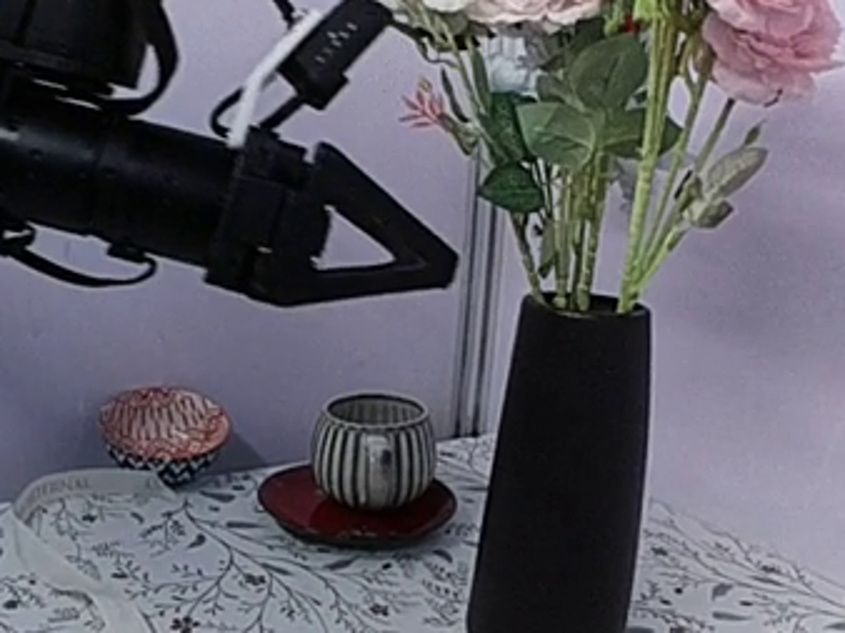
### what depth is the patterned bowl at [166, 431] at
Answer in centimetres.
73.7 centimetres or so.

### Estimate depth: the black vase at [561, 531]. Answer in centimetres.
Maybe 44.1 centimetres.

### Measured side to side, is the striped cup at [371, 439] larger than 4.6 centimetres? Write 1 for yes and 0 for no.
1

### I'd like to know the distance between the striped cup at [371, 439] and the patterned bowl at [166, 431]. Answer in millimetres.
Around 199 millimetres.

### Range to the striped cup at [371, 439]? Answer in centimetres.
63.7 centimetres, roughly.

